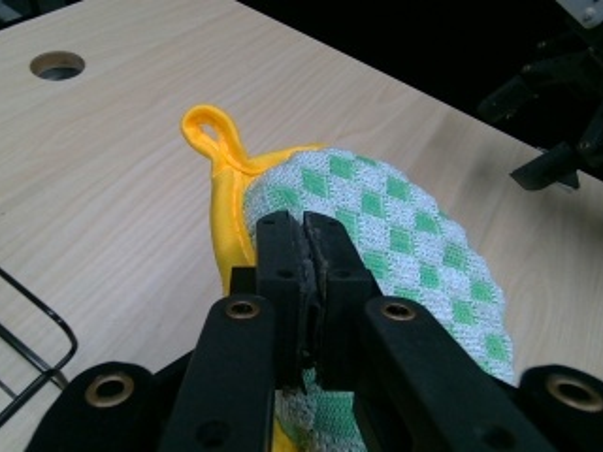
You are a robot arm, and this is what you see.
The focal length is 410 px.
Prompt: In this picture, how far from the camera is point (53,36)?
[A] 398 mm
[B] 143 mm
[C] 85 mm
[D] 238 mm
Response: A

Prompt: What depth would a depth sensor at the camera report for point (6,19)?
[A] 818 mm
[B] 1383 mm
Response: B

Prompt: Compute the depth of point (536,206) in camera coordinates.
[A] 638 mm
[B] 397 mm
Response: B

